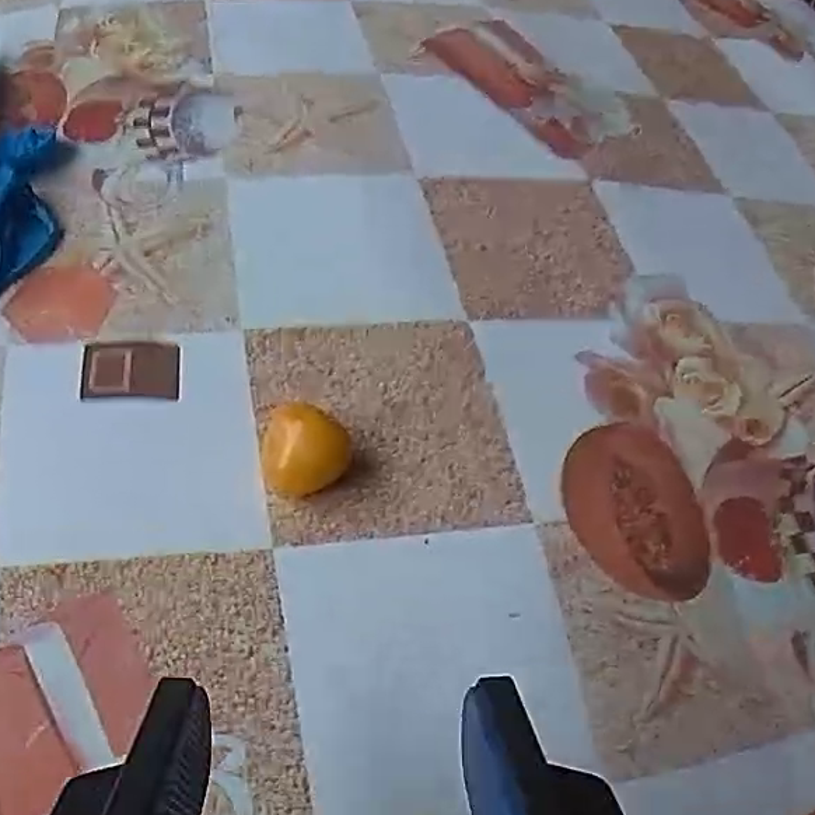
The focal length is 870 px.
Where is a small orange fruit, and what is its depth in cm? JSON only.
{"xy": [304, 448], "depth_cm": 19.3}
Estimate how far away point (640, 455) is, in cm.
22.2
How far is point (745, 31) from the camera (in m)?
0.38
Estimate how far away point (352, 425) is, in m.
0.22
